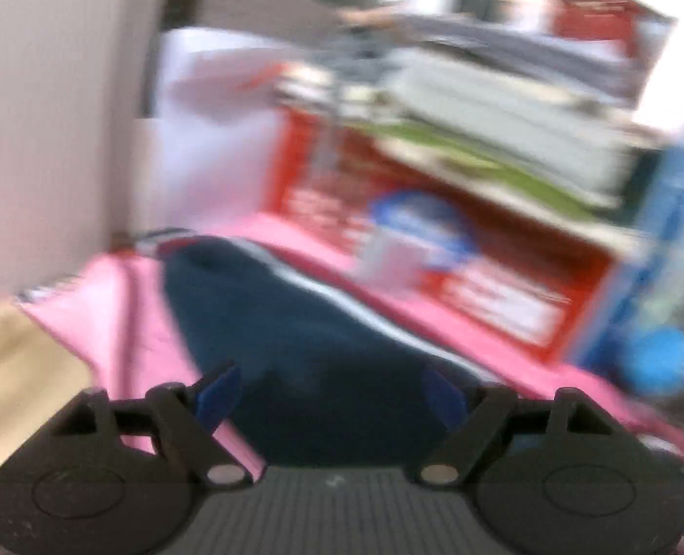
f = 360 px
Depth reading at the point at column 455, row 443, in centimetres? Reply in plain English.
Around 7.0 cm.
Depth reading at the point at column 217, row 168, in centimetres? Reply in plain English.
Around 33.6 cm.
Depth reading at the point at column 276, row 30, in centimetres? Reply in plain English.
Around 31.6 cm.
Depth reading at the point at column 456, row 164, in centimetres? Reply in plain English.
Around 24.6 cm.
